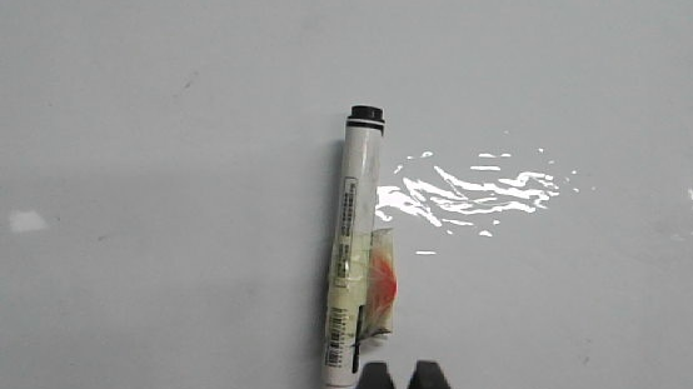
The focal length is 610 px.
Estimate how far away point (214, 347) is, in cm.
26.1
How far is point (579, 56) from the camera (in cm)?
27.4
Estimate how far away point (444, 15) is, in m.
0.263
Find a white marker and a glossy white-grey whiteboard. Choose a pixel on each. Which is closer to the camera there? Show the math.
White marker: at (348, 272), depth ≈ 24.2 cm
Glossy white-grey whiteboard: at (607, 315), depth ≈ 28.8 cm
Compare the depths: 24.2 < 28.8
Answer: white marker
